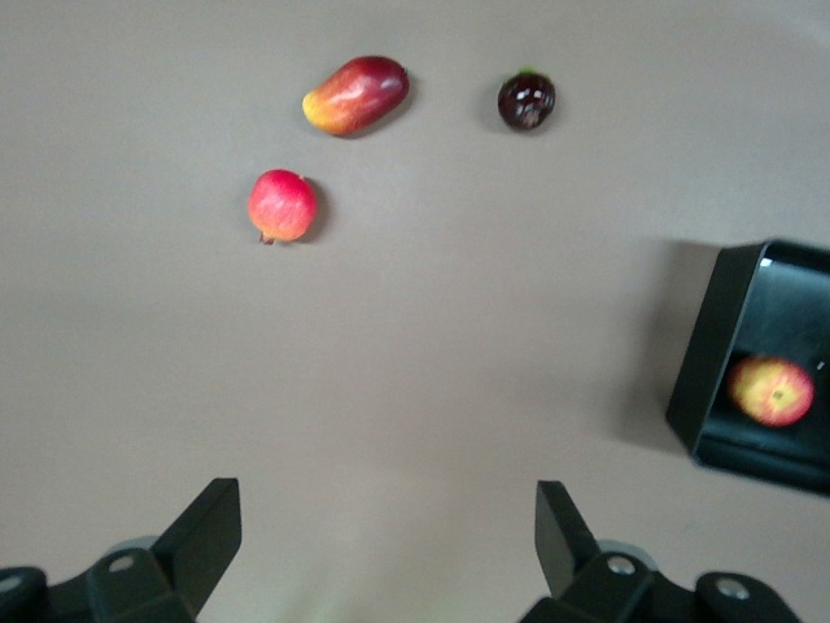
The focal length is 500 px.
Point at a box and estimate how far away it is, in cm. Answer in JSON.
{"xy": [765, 305], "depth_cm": 57.9}
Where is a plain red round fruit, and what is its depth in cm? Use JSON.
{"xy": [280, 201], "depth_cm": 55.0}
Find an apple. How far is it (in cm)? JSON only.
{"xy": [773, 390], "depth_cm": 52.9}
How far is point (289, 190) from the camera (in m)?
0.552
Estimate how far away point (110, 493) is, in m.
0.718
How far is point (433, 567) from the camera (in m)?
0.681
